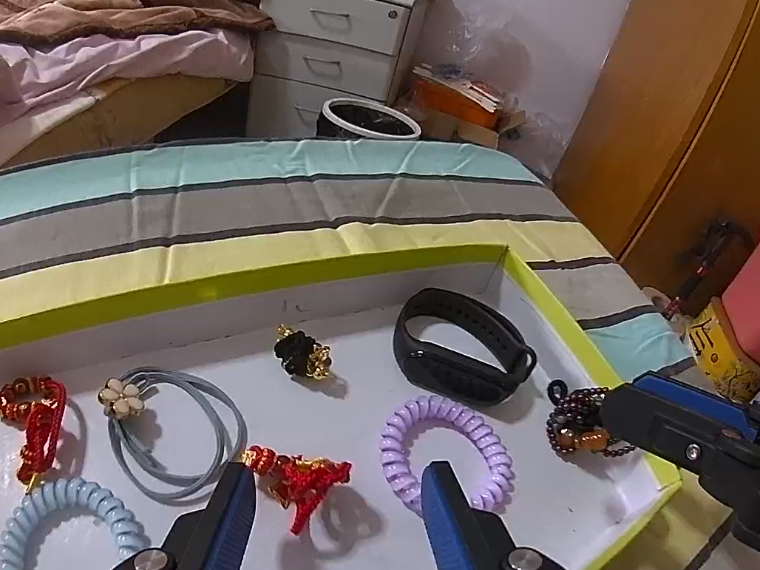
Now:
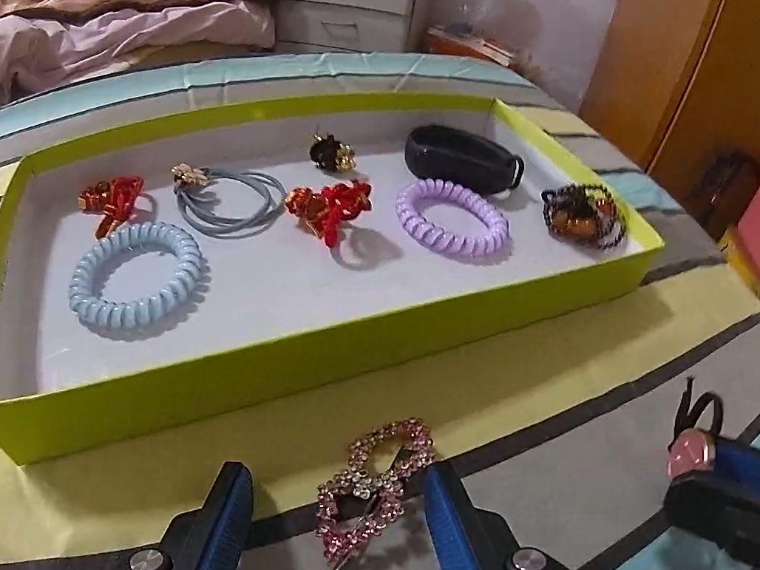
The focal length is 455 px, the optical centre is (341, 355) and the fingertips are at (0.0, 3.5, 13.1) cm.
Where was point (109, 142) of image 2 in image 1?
[24, 330]
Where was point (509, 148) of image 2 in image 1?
[518, 324]
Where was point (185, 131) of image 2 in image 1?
[118, 317]
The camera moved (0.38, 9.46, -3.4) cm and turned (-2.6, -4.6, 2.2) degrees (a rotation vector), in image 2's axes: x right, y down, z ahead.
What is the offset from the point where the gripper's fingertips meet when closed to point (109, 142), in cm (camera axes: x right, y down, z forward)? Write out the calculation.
In image 1: (24, 330)
Lens distortion: too large to triangulate
Depth ≈ 18.5 cm
Right of the camera ≈ -11.5 cm
Down from the camera ≈ -10.5 cm
Offset = (right, down, depth) - fingertips = (-11.5, -10.5, 18.5) - (0.0, 3.5, 13.1) = (-11.5, -14.0, 5.4) cm
Between the fingers? no
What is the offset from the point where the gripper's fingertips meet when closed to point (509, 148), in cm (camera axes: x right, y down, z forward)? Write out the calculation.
In image 1: (518, 324)
Lens distortion: too large to triangulate
Depth ≈ 25.3 cm
Right of the camera ≈ 10.6 cm
Down from the camera ≈ -13.2 cm
Offset = (right, down, depth) - fingertips = (10.6, -13.2, 25.3) - (0.0, 3.5, 13.1) = (10.6, -16.7, 12.2) cm
Between the fingers? no
